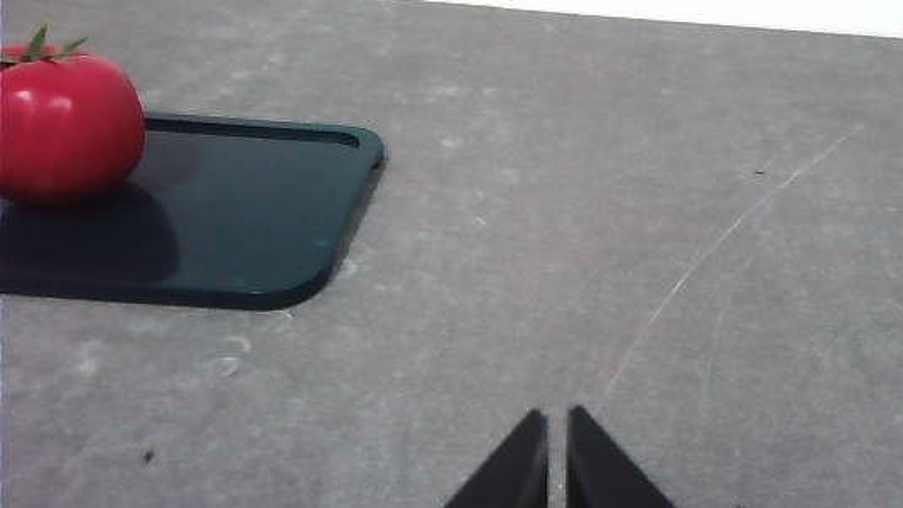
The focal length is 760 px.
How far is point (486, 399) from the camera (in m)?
0.285
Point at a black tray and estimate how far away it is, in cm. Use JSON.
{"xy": [238, 211], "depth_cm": 36.8}
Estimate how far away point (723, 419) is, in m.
0.286
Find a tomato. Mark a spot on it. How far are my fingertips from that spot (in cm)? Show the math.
Where the fingertips would meet: at (559, 433), depth: about 12.3 cm
Tomato: at (73, 125), depth: about 32.7 cm
Ahead = object depth - fingertip depth = 32.7 - 12.3 = 20.4 cm
Right of the fingertips: about -20.6 cm
Down from the fingertips: about -8.3 cm
Straight-line distance = sqrt(ahead^2 + right^2 + down^2) = sqrt(20.4^2 + (-20.6)^2 + (-8.3)^2) = 30.2 cm
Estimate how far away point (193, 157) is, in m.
0.412
